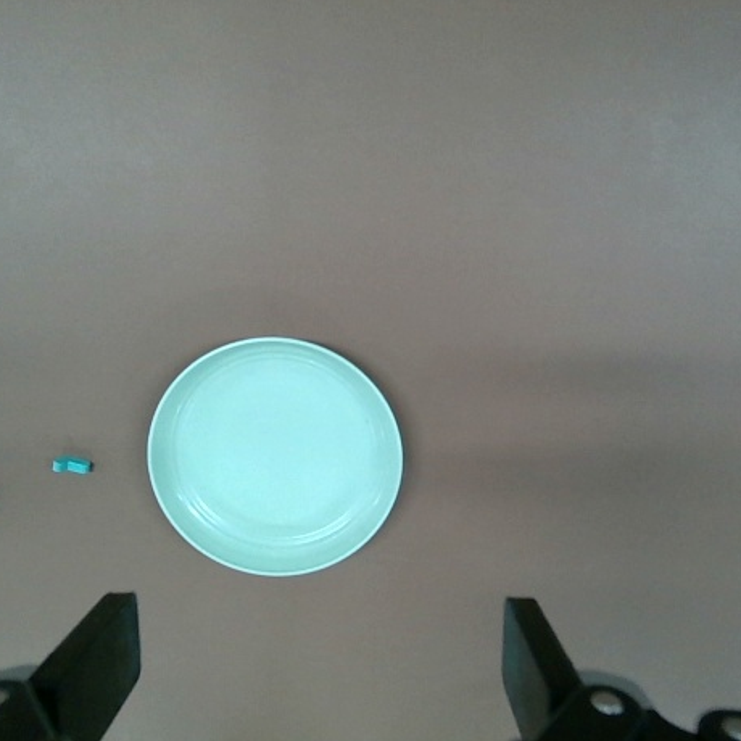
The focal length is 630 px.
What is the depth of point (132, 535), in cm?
52.8
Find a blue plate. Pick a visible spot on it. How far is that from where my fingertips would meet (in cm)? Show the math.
Where the fingertips would meet: pixel (327, 611), depth ≈ 16.4 cm
Blue plate: pixel (276, 450), depth ≈ 50.5 cm
Ahead = object depth − fingertip depth = 50.5 − 16.4 = 34.1 cm
Right of the fingertips ≈ -6.3 cm
Down from the fingertips ≈ -0.7 cm
Distance = √(ahead² + right² + down²) = √(34.1² + (-6.3)² + (-0.7)²) = 34.7 cm
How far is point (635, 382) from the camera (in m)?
0.499
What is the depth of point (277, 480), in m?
0.510
